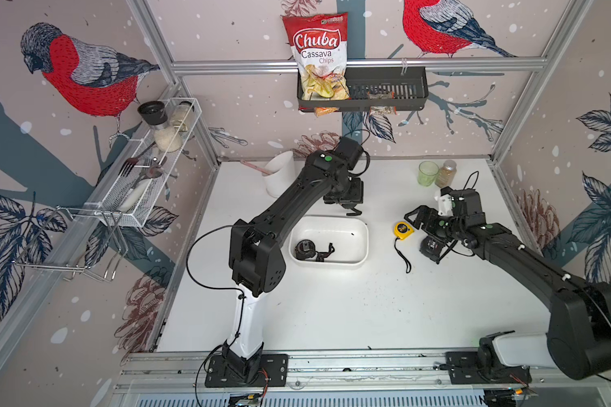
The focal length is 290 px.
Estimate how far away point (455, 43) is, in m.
0.936
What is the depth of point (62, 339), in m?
0.602
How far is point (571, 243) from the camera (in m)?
0.883
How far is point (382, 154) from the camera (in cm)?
126.4
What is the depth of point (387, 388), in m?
0.729
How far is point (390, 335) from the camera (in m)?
0.818
